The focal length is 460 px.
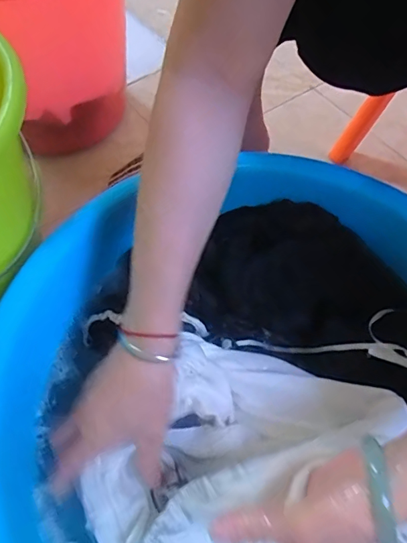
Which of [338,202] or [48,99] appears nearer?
[338,202]

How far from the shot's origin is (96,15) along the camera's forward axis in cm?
52.4

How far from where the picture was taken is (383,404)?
423 mm

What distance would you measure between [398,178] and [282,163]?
1.035ft

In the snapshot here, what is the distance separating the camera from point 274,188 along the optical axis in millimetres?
525

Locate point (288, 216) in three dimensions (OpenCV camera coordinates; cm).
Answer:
(9.6, -6.4, 52.2)

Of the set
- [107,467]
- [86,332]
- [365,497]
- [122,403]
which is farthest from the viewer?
[86,332]

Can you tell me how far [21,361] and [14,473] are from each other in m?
0.089

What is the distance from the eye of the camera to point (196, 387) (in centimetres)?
42.9

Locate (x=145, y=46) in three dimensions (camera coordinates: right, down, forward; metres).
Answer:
(-0.117, -0.457, 0.875)

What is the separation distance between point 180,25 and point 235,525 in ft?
1.152

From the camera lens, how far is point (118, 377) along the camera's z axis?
15.74 inches

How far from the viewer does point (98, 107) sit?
66.7cm

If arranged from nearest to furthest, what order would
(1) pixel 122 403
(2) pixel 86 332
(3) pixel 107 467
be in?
(1) pixel 122 403
(3) pixel 107 467
(2) pixel 86 332

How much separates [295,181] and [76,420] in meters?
0.335

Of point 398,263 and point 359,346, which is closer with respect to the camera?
point 359,346

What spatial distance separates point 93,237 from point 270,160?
216 millimetres

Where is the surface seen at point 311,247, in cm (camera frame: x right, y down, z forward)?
(11.0, -2.7, 48.0)

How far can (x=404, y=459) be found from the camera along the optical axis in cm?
33.1

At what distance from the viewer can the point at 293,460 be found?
1.314 feet

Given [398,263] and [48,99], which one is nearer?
[398,263]

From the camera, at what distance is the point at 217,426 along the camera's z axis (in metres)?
0.452
